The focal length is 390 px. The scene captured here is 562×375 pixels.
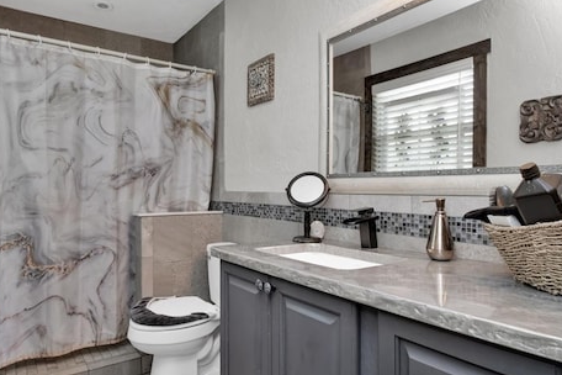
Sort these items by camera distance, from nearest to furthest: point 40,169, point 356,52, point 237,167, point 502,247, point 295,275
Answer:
point 502,247, point 295,275, point 356,52, point 40,169, point 237,167

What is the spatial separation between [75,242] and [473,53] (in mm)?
2190

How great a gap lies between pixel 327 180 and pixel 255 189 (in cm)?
62

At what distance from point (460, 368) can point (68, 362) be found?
7.46ft

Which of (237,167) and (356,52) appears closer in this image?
(356,52)

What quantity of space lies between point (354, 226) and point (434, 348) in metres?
0.95

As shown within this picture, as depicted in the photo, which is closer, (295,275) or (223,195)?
(295,275)

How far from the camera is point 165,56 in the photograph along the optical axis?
10.8ft

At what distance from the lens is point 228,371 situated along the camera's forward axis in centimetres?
144

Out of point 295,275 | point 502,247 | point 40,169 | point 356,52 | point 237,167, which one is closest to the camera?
point 502,247

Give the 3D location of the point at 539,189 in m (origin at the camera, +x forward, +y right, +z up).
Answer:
(0.87, 0.53, 0.00)

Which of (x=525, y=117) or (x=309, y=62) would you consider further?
(x=309, y=62)

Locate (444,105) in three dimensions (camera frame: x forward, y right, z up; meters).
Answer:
(1.42, 0.57, 0.29)

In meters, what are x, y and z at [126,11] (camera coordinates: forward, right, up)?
(2.67, -1.13, 1.28)

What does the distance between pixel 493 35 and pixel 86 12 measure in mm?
2624

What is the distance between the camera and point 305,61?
77.4 inches

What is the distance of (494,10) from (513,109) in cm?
33

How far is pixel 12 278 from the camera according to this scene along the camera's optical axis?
200 cm

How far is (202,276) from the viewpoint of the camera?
2.52 m

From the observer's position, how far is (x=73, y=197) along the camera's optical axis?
2.20 m

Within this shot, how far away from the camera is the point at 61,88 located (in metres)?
2.14

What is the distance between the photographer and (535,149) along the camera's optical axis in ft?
3.97

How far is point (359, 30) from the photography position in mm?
1680
